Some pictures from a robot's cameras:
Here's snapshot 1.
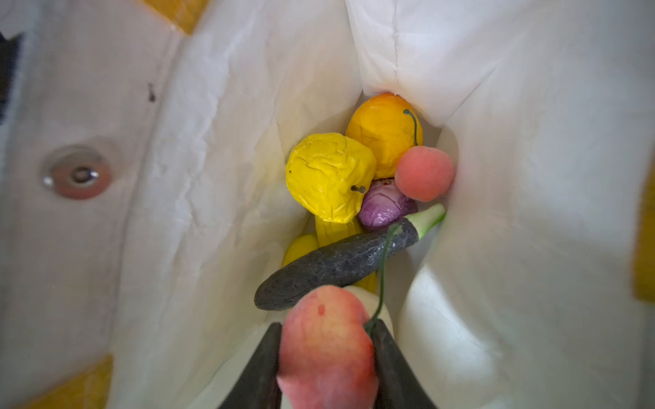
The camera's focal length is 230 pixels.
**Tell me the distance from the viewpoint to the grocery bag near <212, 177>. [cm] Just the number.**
11.3

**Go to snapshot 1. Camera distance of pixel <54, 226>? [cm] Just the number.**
6.5

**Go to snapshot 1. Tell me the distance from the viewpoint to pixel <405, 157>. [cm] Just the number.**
18.6

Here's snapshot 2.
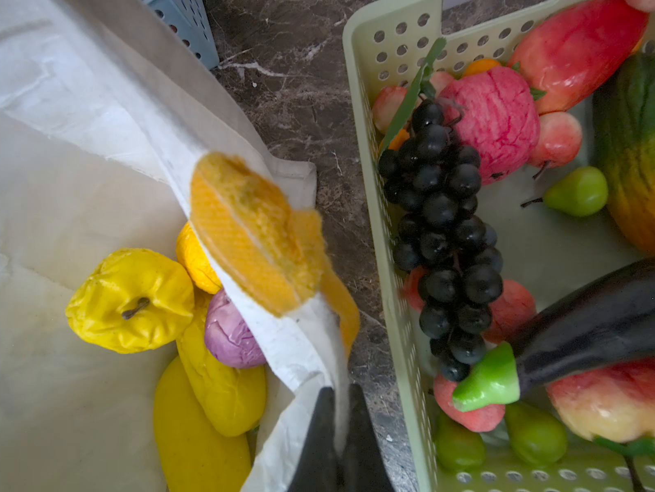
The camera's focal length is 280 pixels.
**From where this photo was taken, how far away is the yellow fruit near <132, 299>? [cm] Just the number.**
18.2

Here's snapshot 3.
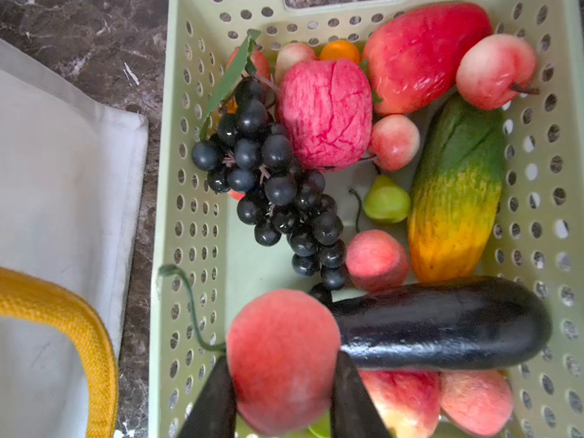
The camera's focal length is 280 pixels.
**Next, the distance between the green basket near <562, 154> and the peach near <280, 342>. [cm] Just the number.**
16.4

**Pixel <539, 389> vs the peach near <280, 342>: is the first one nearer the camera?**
Nope

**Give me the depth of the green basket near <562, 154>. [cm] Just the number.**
14.3

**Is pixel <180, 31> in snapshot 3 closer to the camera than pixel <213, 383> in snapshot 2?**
Yep

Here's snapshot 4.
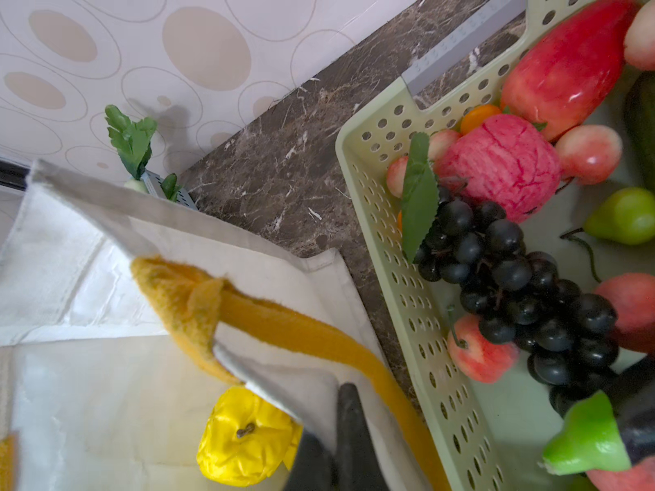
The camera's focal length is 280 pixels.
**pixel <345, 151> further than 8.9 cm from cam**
Yep

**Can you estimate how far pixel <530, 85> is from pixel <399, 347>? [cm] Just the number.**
20.6

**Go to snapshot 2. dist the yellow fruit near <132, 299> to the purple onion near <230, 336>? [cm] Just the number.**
6.7

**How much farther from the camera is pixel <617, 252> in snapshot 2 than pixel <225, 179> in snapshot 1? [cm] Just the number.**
6.1

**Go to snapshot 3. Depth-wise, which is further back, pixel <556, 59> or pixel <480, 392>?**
pixel <480, 392>

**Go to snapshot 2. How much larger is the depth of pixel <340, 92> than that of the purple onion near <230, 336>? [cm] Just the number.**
9.0

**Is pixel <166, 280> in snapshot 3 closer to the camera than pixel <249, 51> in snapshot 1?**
Nope

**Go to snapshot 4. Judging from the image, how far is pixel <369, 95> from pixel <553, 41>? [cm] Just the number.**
18.3

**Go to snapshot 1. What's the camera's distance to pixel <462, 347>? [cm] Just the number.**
12.1

